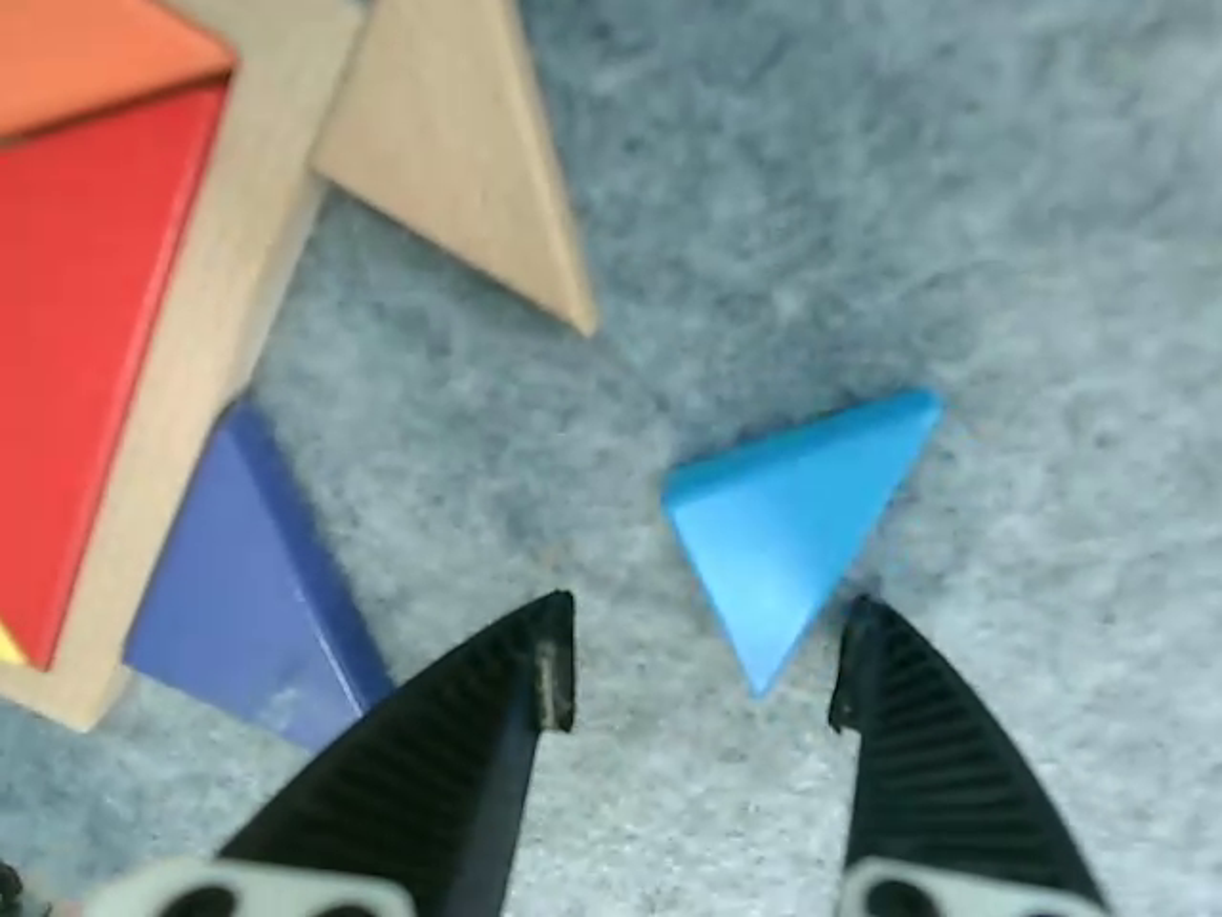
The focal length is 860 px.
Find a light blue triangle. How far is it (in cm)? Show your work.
Location: (795, 526)
Endpoints: (710, 456), (858, 552)
Size in the image = √((858 - 710)² + (552 - 456)²) = 176 px
Real size ≈ 2.2 cm
Depth = focal length · real size / size in the image = 860 · 2.2 / 176 = 10.8 cm
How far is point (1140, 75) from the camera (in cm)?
8.6
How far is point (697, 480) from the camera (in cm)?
10.7
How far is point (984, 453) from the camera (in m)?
0.107
